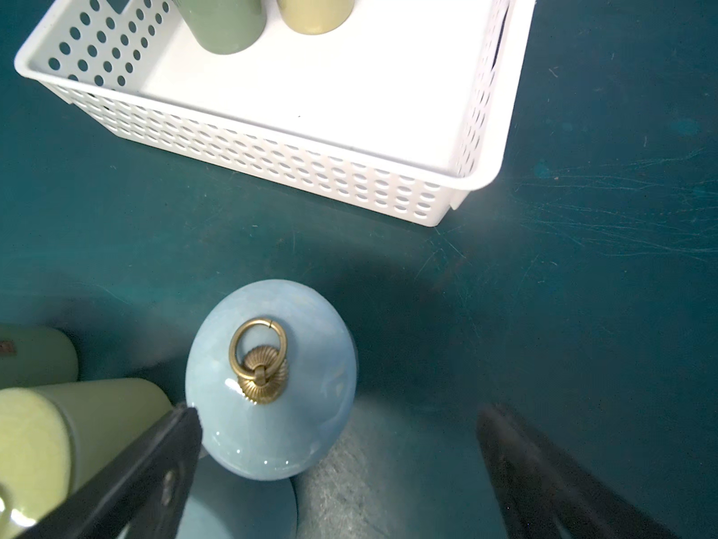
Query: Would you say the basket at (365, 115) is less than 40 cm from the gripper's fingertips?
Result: Yep.
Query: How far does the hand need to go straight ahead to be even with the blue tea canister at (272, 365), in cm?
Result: ~3.4 cm.
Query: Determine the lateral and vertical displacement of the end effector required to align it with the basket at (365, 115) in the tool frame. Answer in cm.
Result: Right 2.7 cm; up 7.2 cm.
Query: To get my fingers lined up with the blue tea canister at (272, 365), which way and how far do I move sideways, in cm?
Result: Left 2.7 cm.
